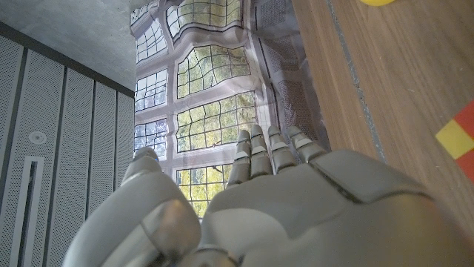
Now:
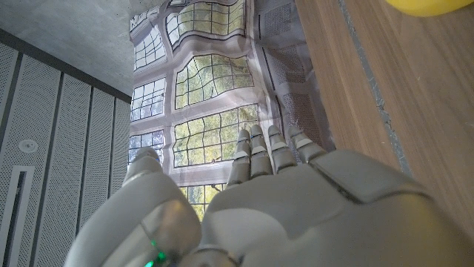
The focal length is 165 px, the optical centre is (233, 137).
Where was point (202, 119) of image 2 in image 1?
[203, 106]
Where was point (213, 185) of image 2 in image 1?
[214, 166]
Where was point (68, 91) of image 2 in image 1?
[72, 85]
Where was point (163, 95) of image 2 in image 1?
[165, 85]
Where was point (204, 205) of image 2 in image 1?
[206, 185]
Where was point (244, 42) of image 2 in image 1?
[242, 33]
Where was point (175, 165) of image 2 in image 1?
[178, 150]
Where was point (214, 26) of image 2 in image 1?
[212, 18]
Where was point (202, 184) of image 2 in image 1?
[204, 166]
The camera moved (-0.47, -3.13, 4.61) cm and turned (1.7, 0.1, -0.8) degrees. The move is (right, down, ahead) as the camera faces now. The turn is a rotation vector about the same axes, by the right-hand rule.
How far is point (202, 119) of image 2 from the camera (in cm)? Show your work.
Same point in image 1: (203, 106)
Lens distortion: small
With the camera's turn undone = (203, 106) rotated by (-1.7, -0.1, 0.8) degrees = (203, 111)
Parallax in y = 111 − 119 = -8 px, too small to triangulate
Depth ≈ 60.7 cm
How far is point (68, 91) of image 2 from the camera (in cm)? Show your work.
Same point in image 1: (72, 85)
Lens distortion: small
With the camera's turn undone = (72, 85) rotated by (-1.7, -0.1, 0.8) degrees = (74, 88)
Parallax in x = 74 − 68 = 6 px, too small to triangulate
Depth ≈ 119.3 cm
